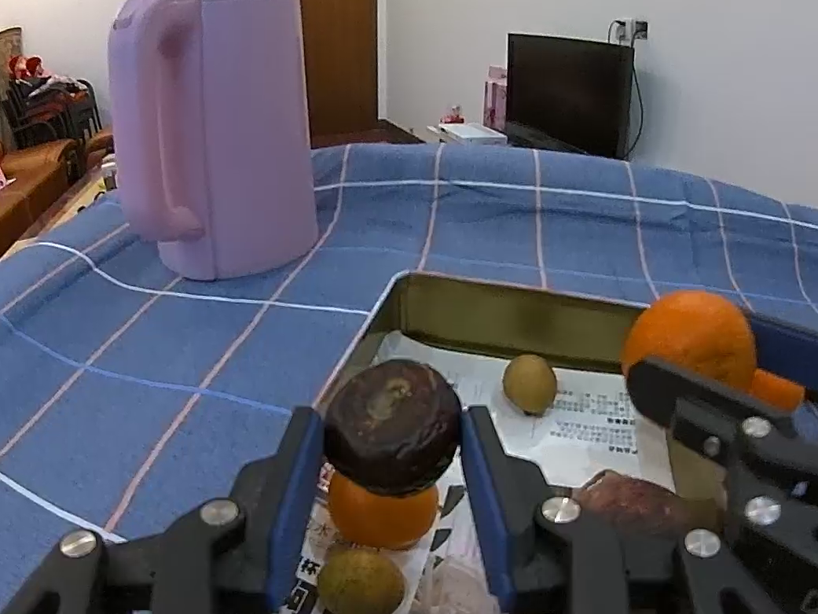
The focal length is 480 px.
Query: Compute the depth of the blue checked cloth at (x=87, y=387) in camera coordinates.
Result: The depth is 22.6 centimeters.
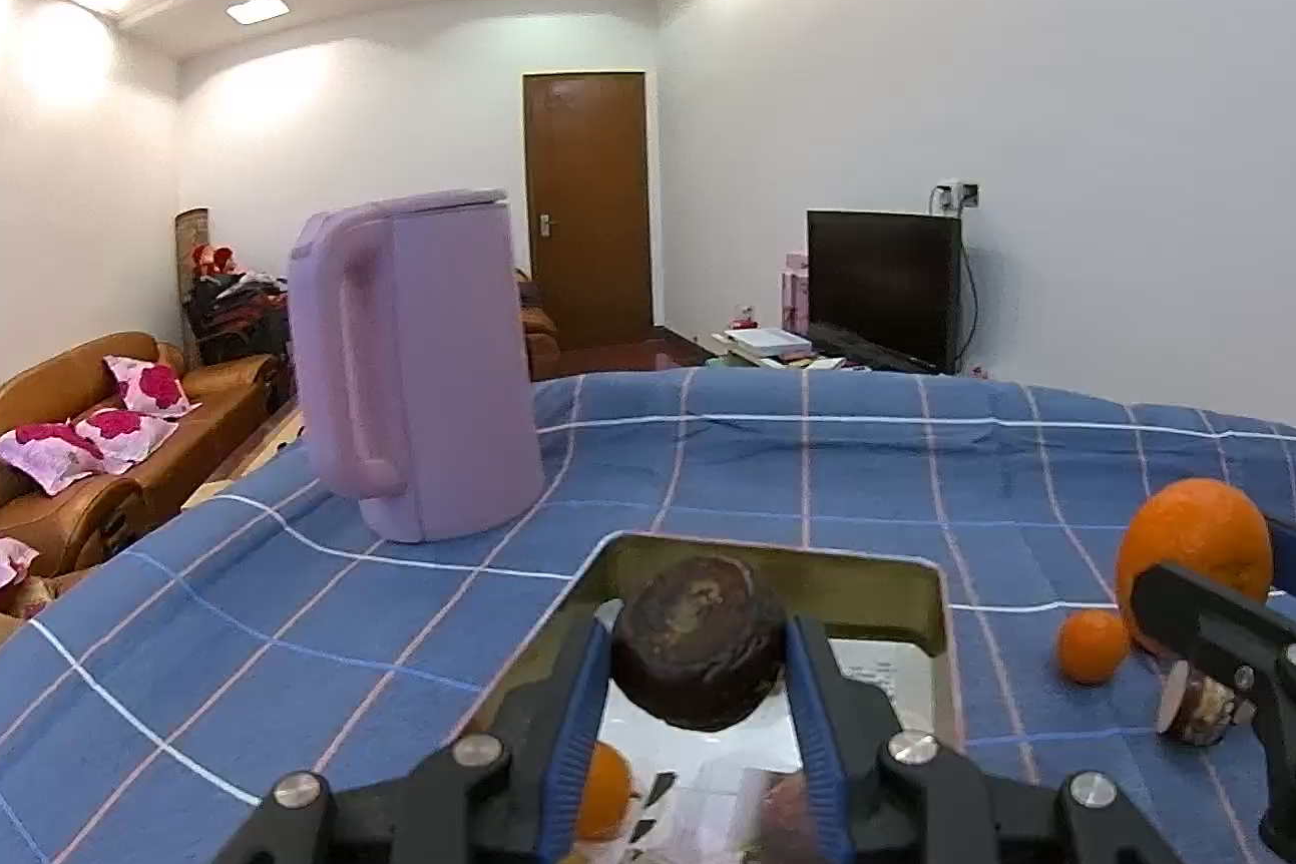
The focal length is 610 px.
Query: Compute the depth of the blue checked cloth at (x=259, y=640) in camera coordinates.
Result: The depth is 25.5 centimeters.
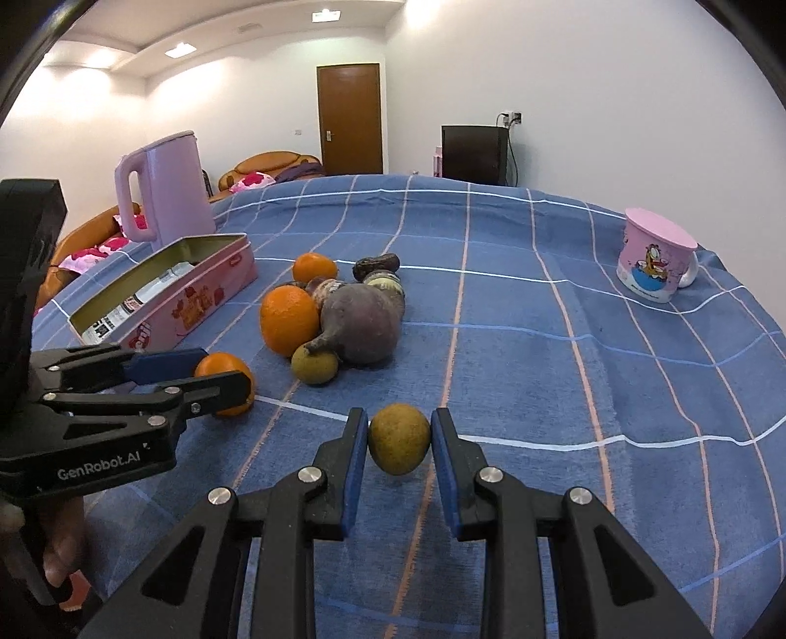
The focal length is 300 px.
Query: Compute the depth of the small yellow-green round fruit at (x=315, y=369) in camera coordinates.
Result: The depth is 16.5 centimeters.
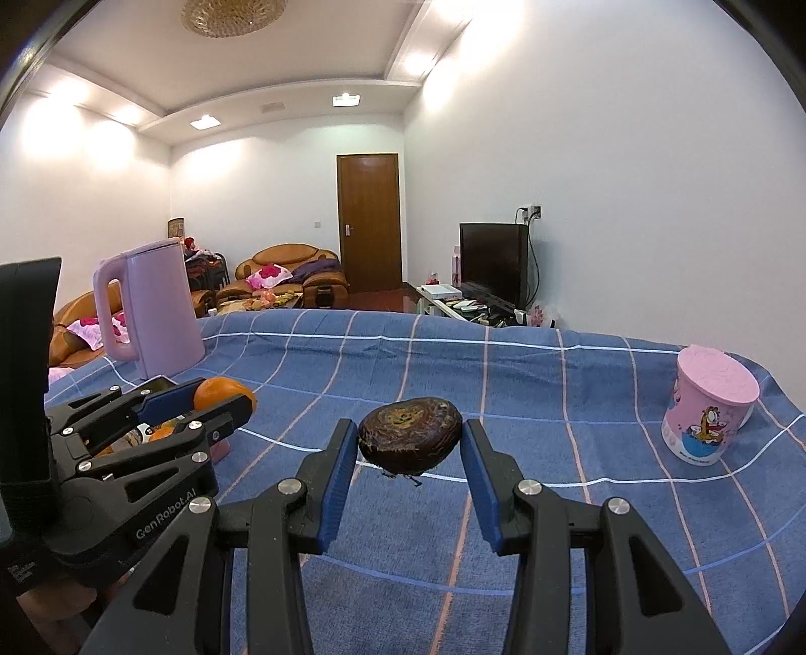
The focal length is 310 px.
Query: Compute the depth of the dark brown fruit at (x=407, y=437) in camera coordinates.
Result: The depth is 11.0 centimeters.
